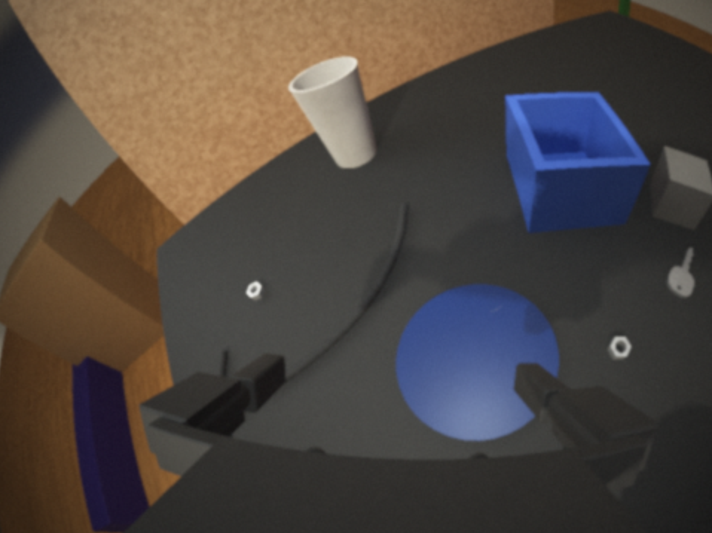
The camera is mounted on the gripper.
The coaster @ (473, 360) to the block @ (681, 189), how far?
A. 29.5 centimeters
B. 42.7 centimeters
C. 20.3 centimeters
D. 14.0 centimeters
C
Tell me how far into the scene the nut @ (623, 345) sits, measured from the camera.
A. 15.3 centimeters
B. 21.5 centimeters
A
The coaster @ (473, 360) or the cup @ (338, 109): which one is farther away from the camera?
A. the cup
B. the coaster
A
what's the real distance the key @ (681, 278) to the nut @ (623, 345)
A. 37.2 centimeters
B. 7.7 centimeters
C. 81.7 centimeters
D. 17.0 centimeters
B
